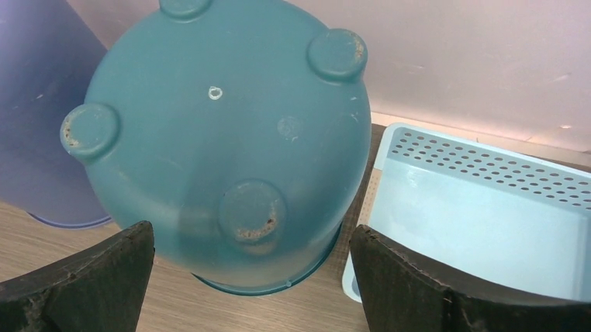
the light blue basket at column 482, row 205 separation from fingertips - 41.2 cm.
